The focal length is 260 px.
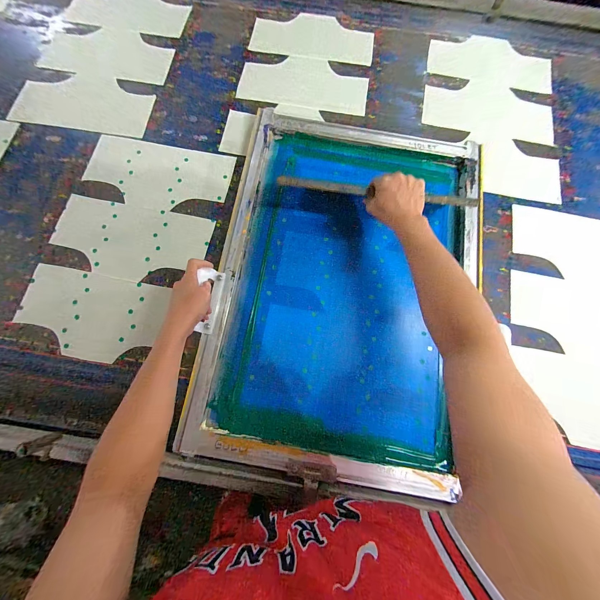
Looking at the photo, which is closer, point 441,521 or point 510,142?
point 441,521

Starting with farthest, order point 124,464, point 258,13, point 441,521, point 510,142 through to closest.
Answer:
point 258,13
point 510,142
point 124,464
point 441,521

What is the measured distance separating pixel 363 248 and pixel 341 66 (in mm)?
536

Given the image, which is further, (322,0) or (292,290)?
(322,0)

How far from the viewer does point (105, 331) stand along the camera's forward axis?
51.4cm

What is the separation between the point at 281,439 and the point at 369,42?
101.3cm

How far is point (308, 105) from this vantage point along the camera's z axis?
2.202ft

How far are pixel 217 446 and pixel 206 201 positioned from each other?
503 millimetres

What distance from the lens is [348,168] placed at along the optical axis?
62.7 centimetres

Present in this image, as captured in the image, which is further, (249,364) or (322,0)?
(322,0)

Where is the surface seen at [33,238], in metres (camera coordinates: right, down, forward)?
(-0.581, -0.133, 0.574)

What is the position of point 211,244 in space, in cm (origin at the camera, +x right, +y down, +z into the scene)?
(-19.1, -12.0, 56.9)

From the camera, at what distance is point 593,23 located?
0.832 meters

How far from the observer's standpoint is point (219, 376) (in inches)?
19.78

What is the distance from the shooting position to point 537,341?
0.532 m

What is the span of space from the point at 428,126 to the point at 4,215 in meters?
1.002

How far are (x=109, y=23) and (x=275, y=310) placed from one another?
37.15 inches

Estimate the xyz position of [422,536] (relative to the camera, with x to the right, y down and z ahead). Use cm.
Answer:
(9.9, 19.0, 21.2)

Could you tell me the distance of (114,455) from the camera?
1.090ft

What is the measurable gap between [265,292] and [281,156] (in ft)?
1.080

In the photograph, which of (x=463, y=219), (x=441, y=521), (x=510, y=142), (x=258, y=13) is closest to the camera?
(x=441, y=521)

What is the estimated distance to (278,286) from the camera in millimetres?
554

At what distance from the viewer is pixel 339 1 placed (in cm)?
80.2
